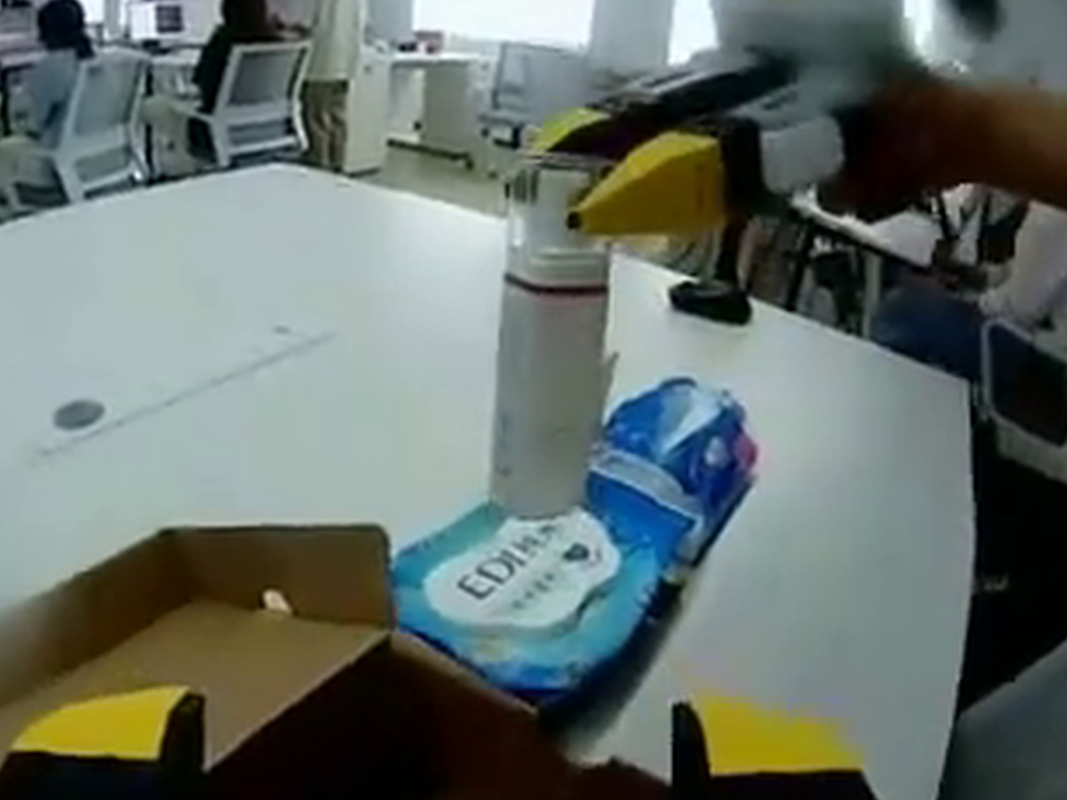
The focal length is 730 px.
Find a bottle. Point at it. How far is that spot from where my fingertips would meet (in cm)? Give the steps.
Where the fingertips would meet: pixel (425, 649), depth ≈ 12.4 cm
Bottle: pixel (556, 365), depth ≈ 22.4 cm
Forward = object depth − fingertip depth = 22.4 − 12.4 = 10.0 cm
Right of the fingertips ≈ 3.9 cm
Down from the fingertips ≈ -5.1 cm
Total distance = √(forward² + right² + down²) = √(10.0² + 3.9² + (-5.1)²) = 11.9 cm
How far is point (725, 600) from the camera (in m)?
0.391
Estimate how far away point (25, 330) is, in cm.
62.6
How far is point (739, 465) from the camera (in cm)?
47.4
